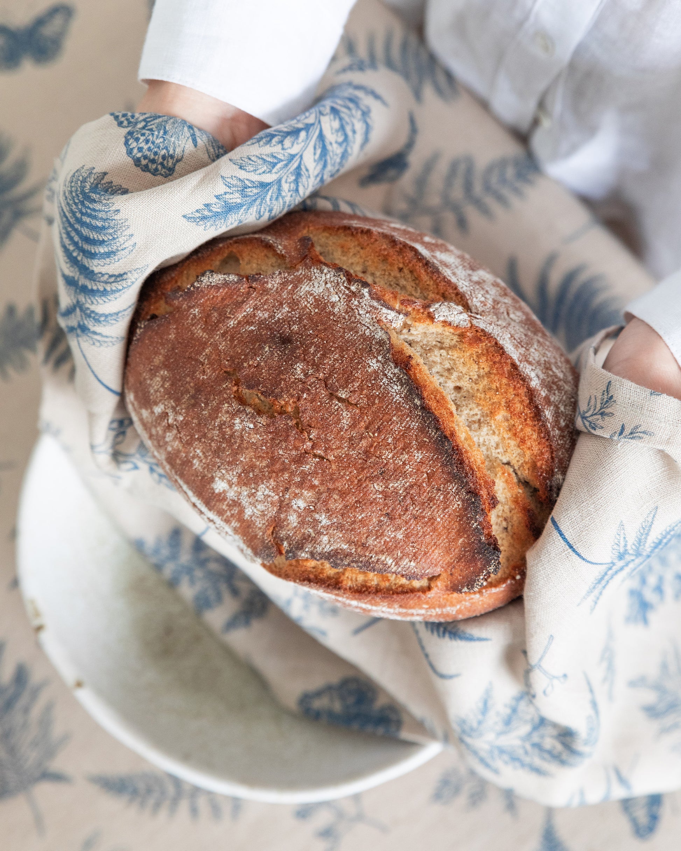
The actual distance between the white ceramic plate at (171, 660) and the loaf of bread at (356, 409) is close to 27.0 centimeters.
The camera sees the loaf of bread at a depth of 34.3 centimeters.
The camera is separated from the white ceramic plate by 51.9 centimeters.
